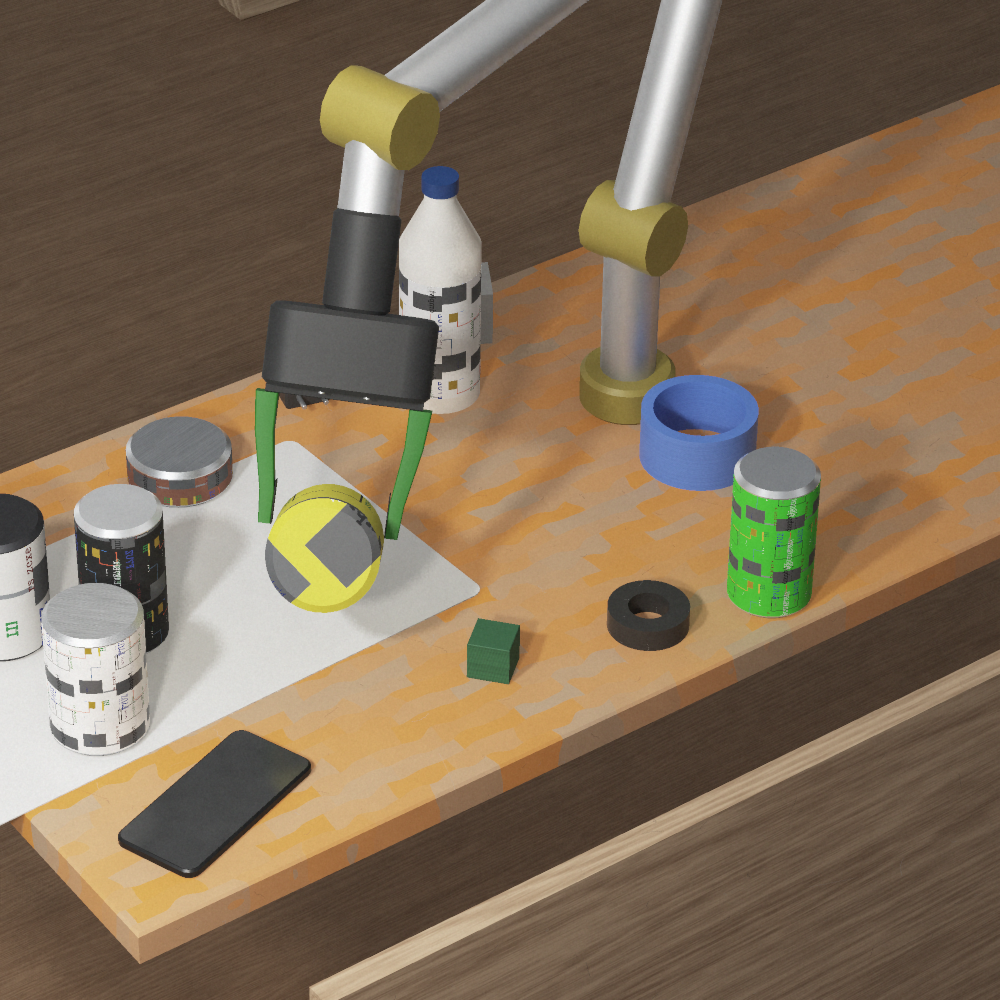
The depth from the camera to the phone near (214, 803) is 2.64 m.
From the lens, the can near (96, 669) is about 2.64 m away.
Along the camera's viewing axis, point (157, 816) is 2.63 m out.
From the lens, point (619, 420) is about 3.03 m away.
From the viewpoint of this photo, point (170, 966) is 3.75 m away.
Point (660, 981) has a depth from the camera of 2.50 m.
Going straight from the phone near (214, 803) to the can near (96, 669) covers 0.13 m.
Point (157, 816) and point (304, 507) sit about 0.25 m from each other.
